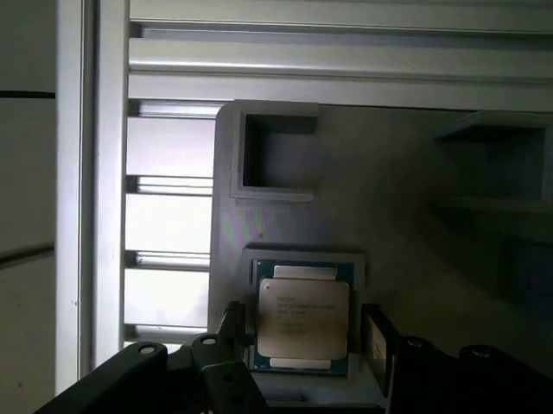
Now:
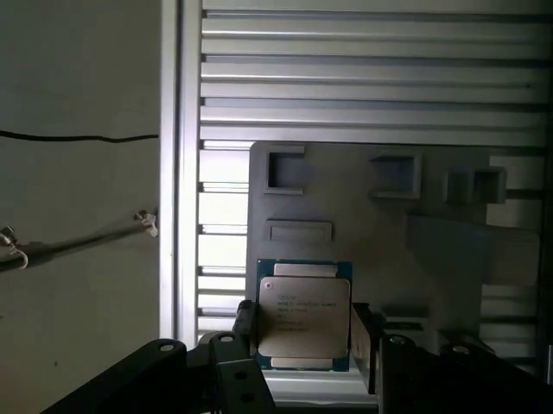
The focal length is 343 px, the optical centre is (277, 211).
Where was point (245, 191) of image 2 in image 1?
[208, 193]
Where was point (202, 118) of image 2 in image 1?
[134, 61]
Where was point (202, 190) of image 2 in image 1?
[134, 189]
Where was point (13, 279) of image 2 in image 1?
out of view
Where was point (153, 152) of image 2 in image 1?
hidden
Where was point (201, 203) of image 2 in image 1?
[131, 213]
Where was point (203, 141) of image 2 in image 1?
[136, 101]
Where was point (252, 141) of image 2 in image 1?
[223, 103]
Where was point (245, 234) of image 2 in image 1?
[209, 267]
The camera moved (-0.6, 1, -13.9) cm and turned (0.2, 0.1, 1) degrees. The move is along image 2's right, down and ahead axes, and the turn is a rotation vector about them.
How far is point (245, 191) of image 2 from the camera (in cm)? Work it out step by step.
In image 1: (208, 193)
Lens distortion: small
Corrected for the turn = (208, 193) rotated by (-0.2, -0.1, -1) degrees = (207, 195)
Parallax in x = 207 - 245 = -38 px
Pixels from centre = 207 - 277 = -70 px
Depth = (focal length * move right - pixels from centre * move ahead) / parallax = (343 * (-0.6) - (-70) * (-13.9)) / (-38) = (-205.8 - 973) / (-38) = -1178.8 / (-38) = 31.0 cm
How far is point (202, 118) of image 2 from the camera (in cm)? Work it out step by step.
In image 1: (134, 61)
Lens distortion: small
Corrected for the turn = (134, 61) rotated by (-0.2, -0.1, -1) degrees = (131, 65)
Parallax in x = 131 - 202 = -71 px
Pixels from centre = 131 - 277 = -146 px
Depth = (focal length * move right - pixels from centre * move ahead) / parallax = (343 * (-0.6) - (-146) * (-13.9)) / (-71) = (-205.8 - 2029.4) / (-71) = -2235.2 / (-71) = 31.5 cm
